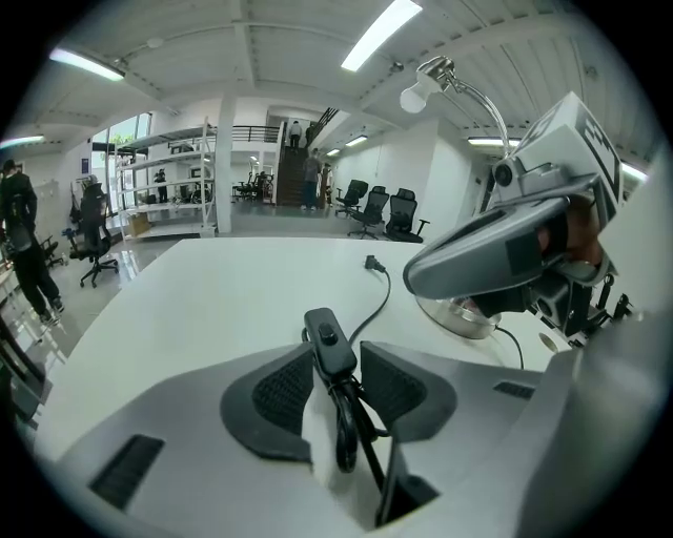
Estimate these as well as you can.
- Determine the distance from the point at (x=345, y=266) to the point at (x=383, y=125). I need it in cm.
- Straight line: 462.7 centimetres.
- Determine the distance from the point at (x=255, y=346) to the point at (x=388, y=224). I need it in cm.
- Straight line: 276.2 centimetres.
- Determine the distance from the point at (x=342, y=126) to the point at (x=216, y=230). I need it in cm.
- Straight line: 395.6 centimetres.
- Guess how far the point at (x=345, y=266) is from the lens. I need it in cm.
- Estimated at 31.5 centimetres.
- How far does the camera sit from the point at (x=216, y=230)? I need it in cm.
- Estimated at 255.8 centimetres.
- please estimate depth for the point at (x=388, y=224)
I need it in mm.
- Roughly 2596 millimetres.
